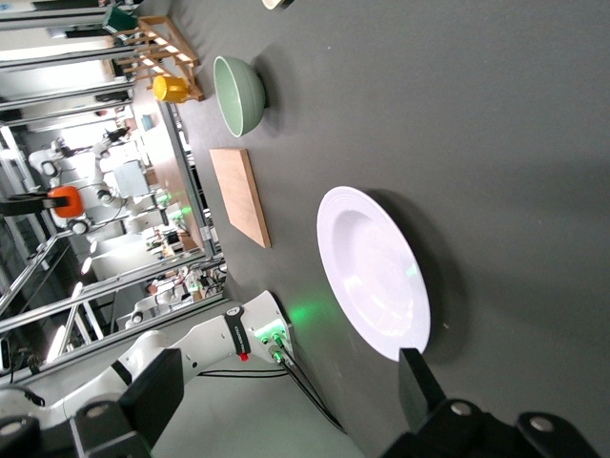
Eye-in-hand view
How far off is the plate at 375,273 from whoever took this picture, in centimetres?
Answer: Around 47.0 cm
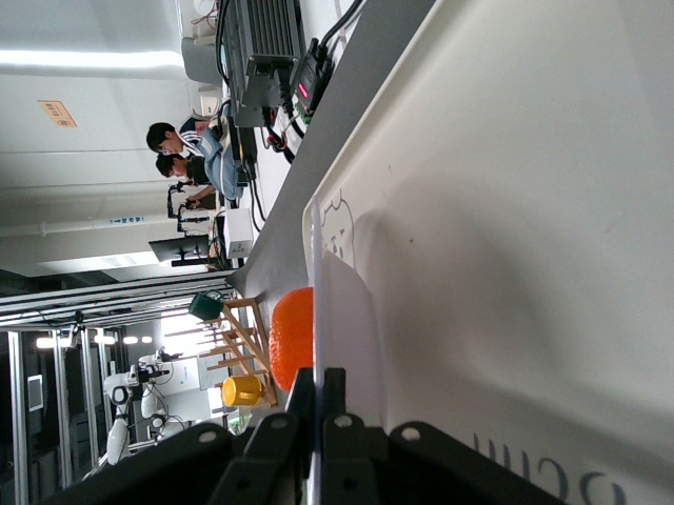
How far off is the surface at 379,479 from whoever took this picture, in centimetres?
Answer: Around 10.8 cm
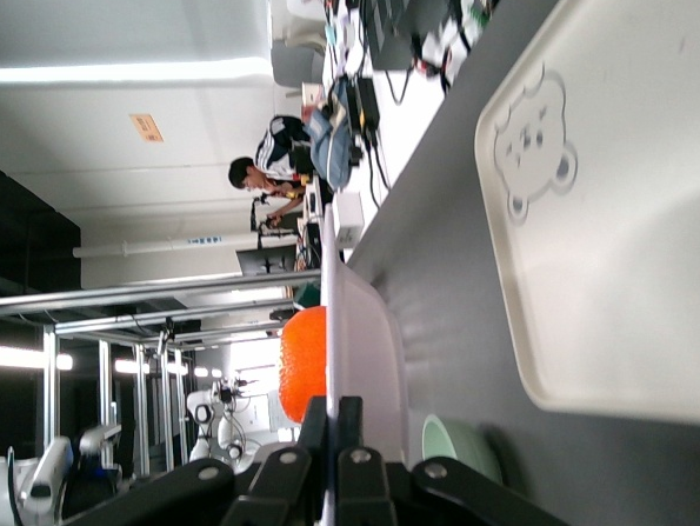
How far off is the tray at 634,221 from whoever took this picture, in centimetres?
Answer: Around 26.5 cm
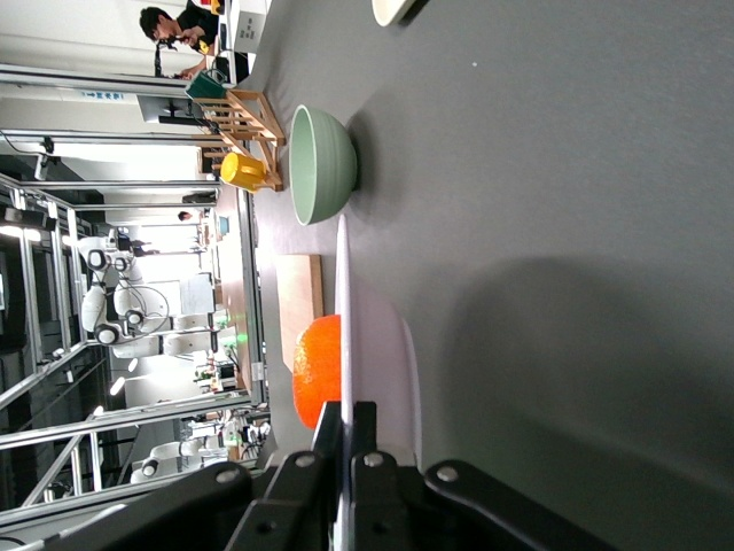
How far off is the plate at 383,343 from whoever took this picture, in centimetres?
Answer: Around 17.7 cm
